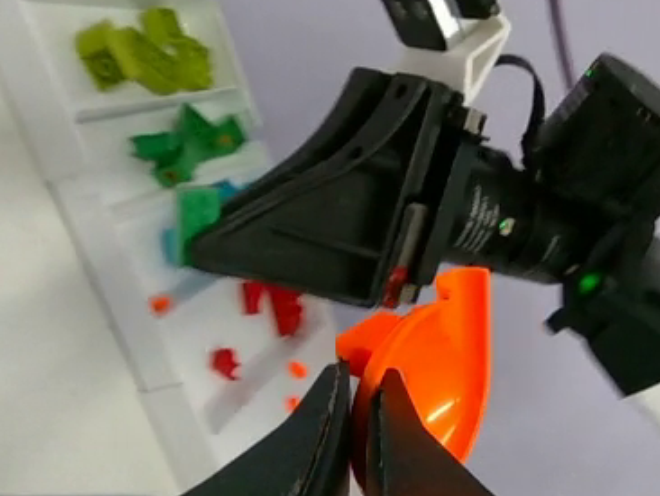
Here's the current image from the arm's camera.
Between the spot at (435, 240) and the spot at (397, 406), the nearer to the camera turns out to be the spot at (397, 406).
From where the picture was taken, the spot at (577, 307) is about 35 centimetres away.
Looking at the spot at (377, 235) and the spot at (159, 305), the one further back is the spot at (159, 305).
